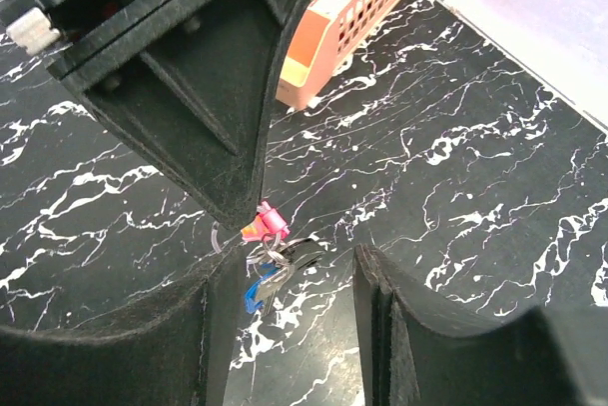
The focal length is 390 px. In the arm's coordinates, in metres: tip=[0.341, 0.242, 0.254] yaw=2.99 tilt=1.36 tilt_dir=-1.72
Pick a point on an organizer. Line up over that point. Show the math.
Organizer: pixel (351, 7)
Spot straight below the gripper: (303, 342)
Offset right in the picture ≈ 0.050 m
Offset up in the picture ≈ 0.341 m
Picture right, in the arm's axes = (cos(yaw), sin(yaw)) = (cos(2.99), sin(2.99)) = (-0.989, 0.151)
Picture up, in the arm's axes = (-sin(yaw), cos(yaw)) = (-0.151, -0.989)
Move = offset right * picture right + offset up * picture up = 0.050 * (-0.989, 0.151) + 0.341 * (-0.151, -0.989) = (-0.101, -0.330) m
New position = tip + move = (0.341, 0.242) + (-0.101, -0.330) = (0.240, -0.088) m
Distance to move = sqrt((-0.101)^2 + (-0.330)^2) = 0.345 m
Lined up before the move (within 0.02 m)? 0.345 >= 0.02, so no
